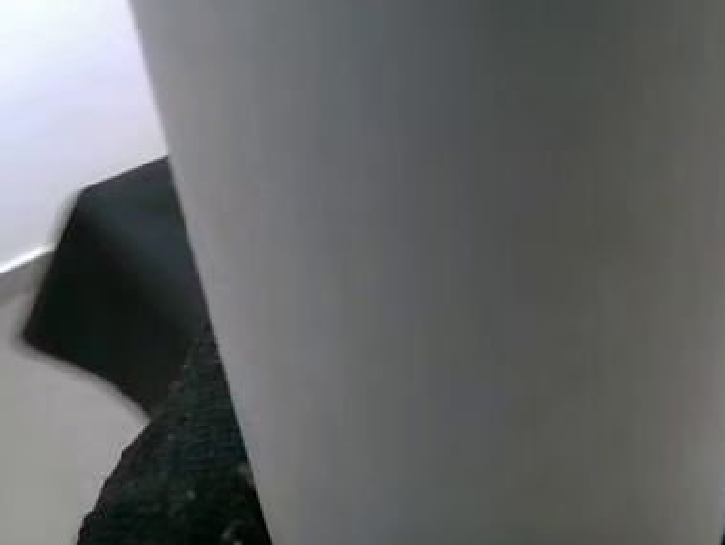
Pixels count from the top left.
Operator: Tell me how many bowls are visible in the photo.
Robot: There are no bowls visible in the photo.
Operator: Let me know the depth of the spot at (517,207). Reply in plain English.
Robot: The depth is 4.9 centimeters.
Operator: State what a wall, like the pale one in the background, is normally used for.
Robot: A wall is normally used to enclose or divide the spaces in a building.
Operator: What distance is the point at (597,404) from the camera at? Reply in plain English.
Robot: Somewhere near 5.7 centimeters.
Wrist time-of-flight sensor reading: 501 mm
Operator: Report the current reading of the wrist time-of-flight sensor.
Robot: The wrist time-of-flight sensor reads 501 mm.
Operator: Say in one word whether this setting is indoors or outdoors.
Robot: Indoors
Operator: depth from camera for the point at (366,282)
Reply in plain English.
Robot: The point at (366,282) sits about 5.4 centimeters away.
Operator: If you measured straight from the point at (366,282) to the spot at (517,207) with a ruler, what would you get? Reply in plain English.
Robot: They're about 1.2 centimeters apart.
